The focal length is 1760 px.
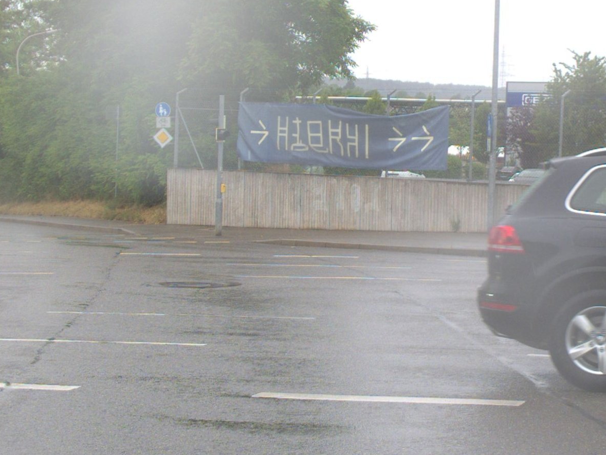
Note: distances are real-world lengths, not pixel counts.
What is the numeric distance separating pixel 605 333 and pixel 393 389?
1516 mm

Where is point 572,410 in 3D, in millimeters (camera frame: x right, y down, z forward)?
(1793, 1209, 11689)

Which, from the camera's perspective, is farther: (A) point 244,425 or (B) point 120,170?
(B) point 120,170

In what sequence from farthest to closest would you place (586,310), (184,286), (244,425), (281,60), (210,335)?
(281,60) > (184,286) > (210,335) > (586,310) > (244,425)

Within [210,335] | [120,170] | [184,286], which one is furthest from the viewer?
[120,170]

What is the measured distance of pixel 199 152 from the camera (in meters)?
49.3

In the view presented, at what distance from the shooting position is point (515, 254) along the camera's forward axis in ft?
40.3

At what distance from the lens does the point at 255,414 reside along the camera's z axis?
11.1 m

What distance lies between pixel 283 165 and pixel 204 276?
77.9 feet

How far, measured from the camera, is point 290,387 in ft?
41.2

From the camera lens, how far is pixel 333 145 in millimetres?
43446

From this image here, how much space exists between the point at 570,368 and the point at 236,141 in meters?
29.6

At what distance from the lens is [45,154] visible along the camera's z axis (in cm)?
7098

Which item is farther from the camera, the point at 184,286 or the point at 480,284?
the point at 184,286

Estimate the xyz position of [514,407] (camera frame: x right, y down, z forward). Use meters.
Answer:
(1.36, 1.15, 11.33)

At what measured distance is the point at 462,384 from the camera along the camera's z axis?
1247 centimetres

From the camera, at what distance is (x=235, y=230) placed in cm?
4150

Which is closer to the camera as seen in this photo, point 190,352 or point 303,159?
point 190,352

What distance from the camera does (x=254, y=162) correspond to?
161 ft

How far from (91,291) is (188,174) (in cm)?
2507

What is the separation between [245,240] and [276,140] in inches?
256

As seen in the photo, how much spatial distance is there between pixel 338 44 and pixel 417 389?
37.9 meters

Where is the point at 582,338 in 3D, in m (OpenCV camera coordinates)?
(1.93, 0.77, 12.19)
